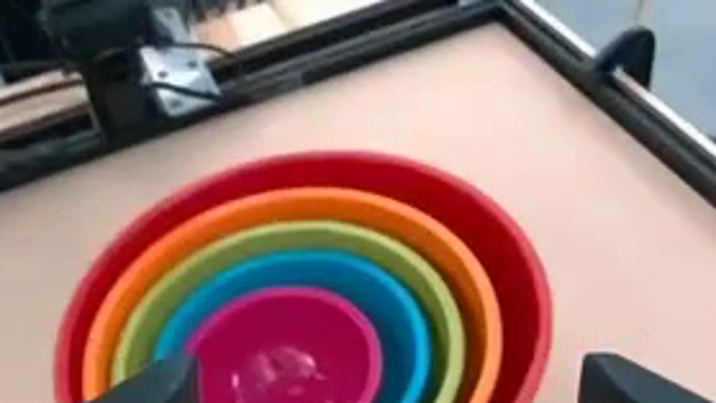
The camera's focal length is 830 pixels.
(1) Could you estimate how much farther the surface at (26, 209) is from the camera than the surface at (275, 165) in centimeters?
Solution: 18.3 cm.
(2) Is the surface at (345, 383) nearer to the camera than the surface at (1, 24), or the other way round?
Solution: The surface at (345, 383).
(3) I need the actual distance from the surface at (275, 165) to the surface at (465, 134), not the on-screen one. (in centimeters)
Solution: 24.2 cm.
